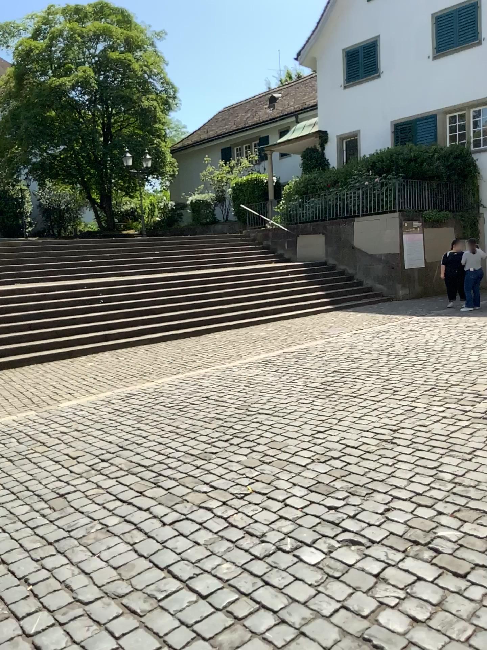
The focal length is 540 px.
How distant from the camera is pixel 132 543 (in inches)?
116

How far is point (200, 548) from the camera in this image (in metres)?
2.84

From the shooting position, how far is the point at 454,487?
332cm

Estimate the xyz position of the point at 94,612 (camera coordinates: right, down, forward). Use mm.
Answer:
(-671, 1286, 2395)

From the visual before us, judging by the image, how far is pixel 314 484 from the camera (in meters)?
3.55

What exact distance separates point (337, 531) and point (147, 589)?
105 cm

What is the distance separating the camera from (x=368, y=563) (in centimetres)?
258

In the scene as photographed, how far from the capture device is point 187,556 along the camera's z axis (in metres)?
2.78

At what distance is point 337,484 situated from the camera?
3529mm

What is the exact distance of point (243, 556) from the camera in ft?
8.96

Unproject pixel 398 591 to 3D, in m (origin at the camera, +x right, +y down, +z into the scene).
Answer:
(0.67, 1.17, 2.35)

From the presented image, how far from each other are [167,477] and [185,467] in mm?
203

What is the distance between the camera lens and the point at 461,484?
3.35 meters

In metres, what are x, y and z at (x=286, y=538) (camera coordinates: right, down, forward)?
(0.23, 1.15, 2.87)
